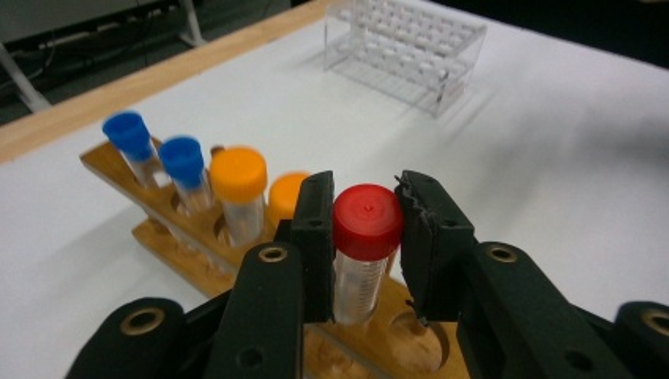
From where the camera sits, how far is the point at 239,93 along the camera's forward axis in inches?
15.11

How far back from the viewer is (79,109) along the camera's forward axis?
38.9 centimetres

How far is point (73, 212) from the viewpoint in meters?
0.267

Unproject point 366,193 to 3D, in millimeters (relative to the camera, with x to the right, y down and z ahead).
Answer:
(8, 1, 90)

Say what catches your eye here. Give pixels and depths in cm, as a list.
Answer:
- red-capped tube [363, 253]: 8.4 cm

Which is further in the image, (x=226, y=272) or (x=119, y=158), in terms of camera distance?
(x=226, y=272)

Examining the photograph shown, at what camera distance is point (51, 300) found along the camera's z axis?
219 mm

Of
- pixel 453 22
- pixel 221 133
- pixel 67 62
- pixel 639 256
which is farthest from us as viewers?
pixel 67 62

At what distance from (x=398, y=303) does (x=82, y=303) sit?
206 mm

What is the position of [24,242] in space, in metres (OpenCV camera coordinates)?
(-0.226, 0.038, 0.247)

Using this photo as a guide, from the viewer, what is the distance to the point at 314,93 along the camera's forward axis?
15.26 inches

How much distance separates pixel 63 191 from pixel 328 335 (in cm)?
27.4

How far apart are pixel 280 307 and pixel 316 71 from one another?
1.310ft

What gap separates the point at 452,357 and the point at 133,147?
156 mm

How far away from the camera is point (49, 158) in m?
0.306

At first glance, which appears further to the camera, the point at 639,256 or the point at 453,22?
the point at 453,22

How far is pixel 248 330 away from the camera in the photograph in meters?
0.052

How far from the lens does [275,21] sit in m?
0.566
